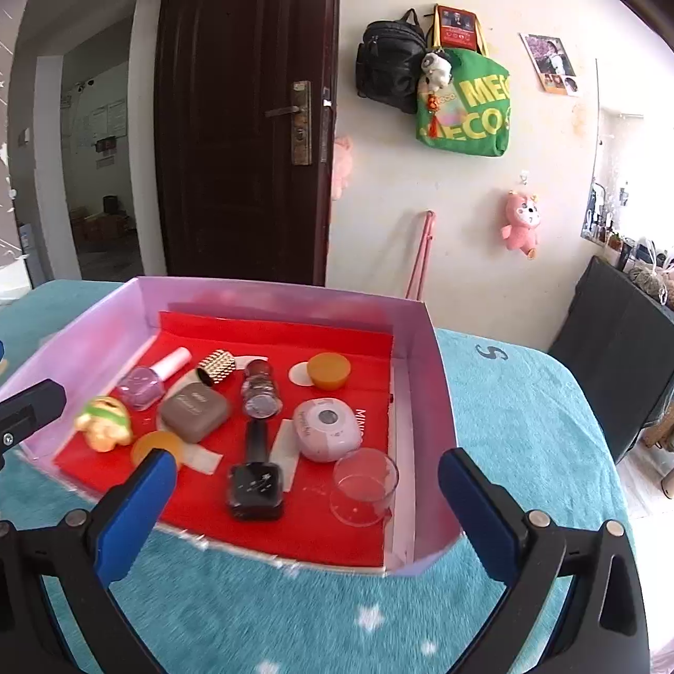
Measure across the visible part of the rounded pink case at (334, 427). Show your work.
Physical span ≈ 4.3 cm
Opposite edges: (296, 435), (358, 423)
Span in the image = √((358 − 296)² + (435 − 423)²) = 63 px
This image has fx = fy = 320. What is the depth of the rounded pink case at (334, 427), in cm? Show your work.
Depth = focal length × physical span / span in the image = 320 × 4.3 / 63 = 21.8 cm
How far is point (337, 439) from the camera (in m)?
0.203
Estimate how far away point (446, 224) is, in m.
1.019
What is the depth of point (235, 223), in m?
1.005
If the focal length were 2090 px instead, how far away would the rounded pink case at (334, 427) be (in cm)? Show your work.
Depth = focal length × physical span / span in the image = 2090 × 4.3 / 63 = 142.7 cm
